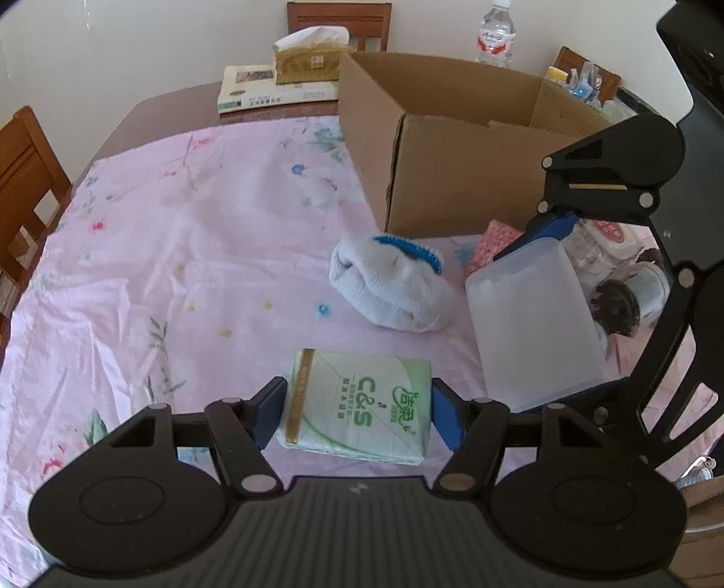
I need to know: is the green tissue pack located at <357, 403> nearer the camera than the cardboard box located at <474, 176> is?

Yes.

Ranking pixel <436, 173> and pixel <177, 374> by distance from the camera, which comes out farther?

pixel <436, 173>

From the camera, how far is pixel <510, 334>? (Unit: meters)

0.159

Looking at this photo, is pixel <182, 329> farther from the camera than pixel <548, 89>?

No.

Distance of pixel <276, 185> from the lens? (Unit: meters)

0.302

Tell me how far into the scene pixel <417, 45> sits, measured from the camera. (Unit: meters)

1.061

